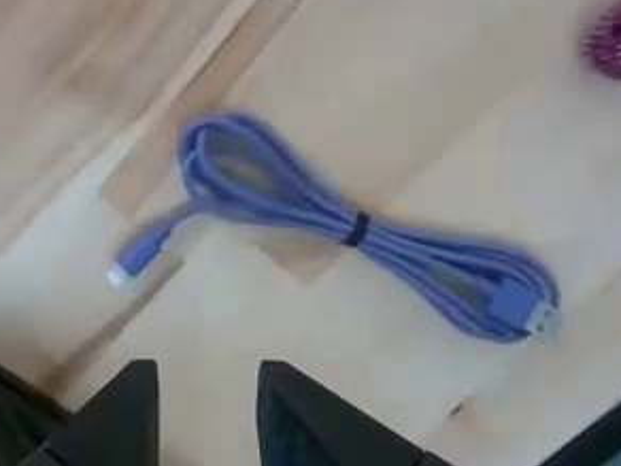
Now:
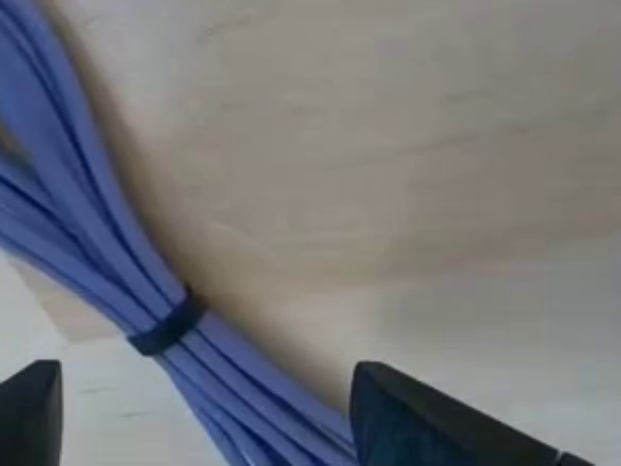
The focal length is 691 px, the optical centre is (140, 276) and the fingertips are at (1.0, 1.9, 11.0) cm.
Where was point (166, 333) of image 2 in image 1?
[358, 233]
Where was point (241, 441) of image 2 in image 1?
[409, 270]
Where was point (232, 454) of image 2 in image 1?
[408, 281]
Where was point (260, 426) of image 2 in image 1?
[413, 257]
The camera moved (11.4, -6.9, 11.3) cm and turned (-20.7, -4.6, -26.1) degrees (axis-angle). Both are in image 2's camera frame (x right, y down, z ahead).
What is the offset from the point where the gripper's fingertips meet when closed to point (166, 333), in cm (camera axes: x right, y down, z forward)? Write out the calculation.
Match in image 1: (358, 233)
Lens distortion: small
Corrected for the turn = (358, 233) rotated by (20.7, 4.6, 26.1) degrees = (492, 98)
Disparity in x = 492 - 166 = 326 px
Pixels from centre = 492 - 140 = 352 px
Depth = (focal length * move right - pixels from centre * move ahead) / disparity = (691 * 11.4 - 352 * 11.3) / 326 = (7877.4 - 3977.6) / 326 = 3899.8 / 326 = 12.0 cm
Right of the camera = (x - centre x) * depth / focal length = (166 - 140) * 12.0 / 691 = 0.5 cm
Down from the camera = (y - centre y) * depth / focal length = (333 - 276) * 12.0 / 691 = 1.0 cm
Offset = (right, down, depth) - fingertips = (0.5, 1.0, 12.0) - (1.0, 1.9, 11.0) = (-0.5, -0.9, 1.0) cm
Would the fingertips close on that exact spot? maybe
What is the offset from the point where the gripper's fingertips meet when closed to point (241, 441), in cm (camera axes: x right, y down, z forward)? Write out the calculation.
Match in image 1: (409, 270)
Lens distortion: small
Corrected for the turn = (409, 270) rotated by (20.7, 4.6, 26.1) degrees = (517, 159)
Disparity in y = 159 - 441 = -282 px
Pixels from centre = 159 - 276 = -117 px
Depth = (focal length * move down - pixels from centre * move ahead) / disparity = (691 * (-6.9) - (-117) * 11.3) / (-282) = (-4767.9 - (-1322.1)) / (-282) = -3445.8 / (-282) = 12.2 cm
Right of the camera = (x - centre x) * depth / focal length = (241 - 140) * 12.2 / 691 = 1.8 cm
Down from the camera = (y - centre y) * depth / focal length = (441 - 276) * 12.2 / 691 = 2.9 cm
Offset = (right, down, depth) - fingertips = (1.8, 2.9, 12.2) - (1.0, 1.9, 11.0) = (0.8, 1.0, 1.2) cm
Would the fingertips close on that exact spot? maybe
